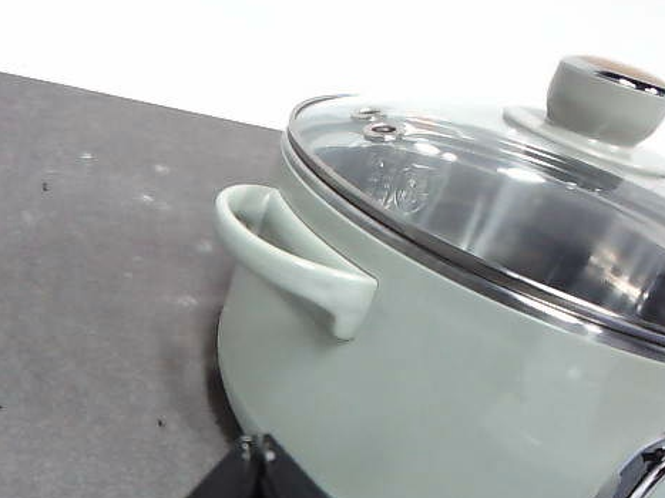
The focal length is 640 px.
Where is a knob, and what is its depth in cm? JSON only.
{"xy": [611, 103], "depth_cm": 24.3}
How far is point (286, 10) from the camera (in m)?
0.723
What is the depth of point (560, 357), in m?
0.188
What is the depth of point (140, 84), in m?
0.739
